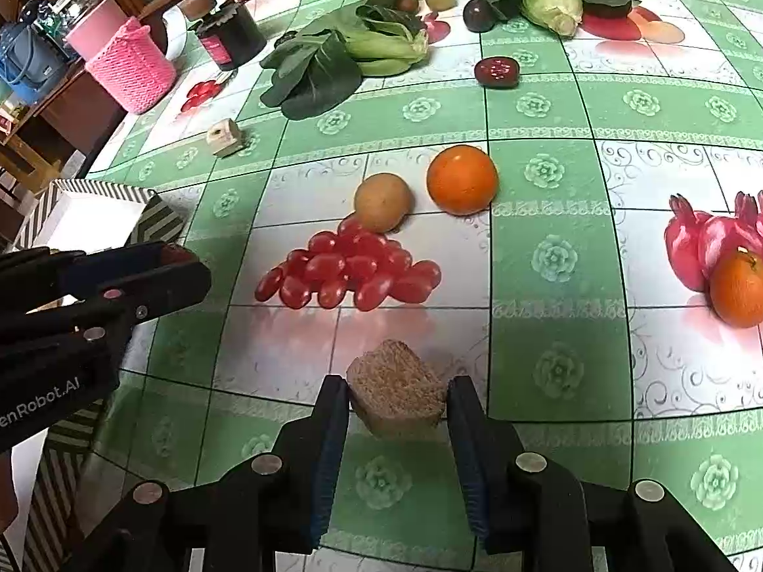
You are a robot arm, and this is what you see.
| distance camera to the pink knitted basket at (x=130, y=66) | 12.7 inches |
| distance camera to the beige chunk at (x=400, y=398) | 4.4 inches |
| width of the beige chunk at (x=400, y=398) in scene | 1.2 inches |
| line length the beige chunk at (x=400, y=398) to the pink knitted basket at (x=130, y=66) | 17.7 inches |
